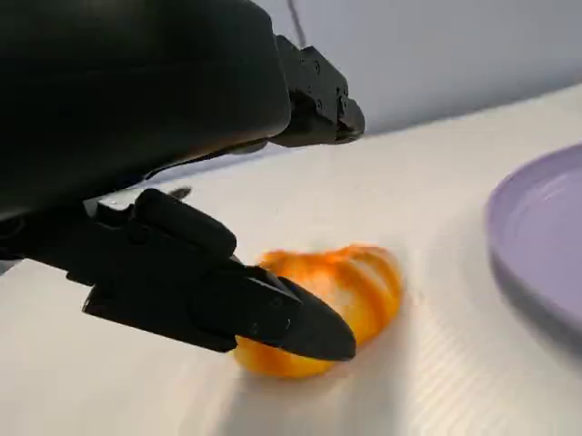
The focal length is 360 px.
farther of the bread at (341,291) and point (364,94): Point (364,94).
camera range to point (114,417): 21cm.
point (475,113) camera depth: 42cm.
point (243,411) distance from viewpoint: 19cm.
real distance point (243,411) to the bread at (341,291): 8cm.
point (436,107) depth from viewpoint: 45cm.
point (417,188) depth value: 33cm.
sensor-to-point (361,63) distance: 44cm.
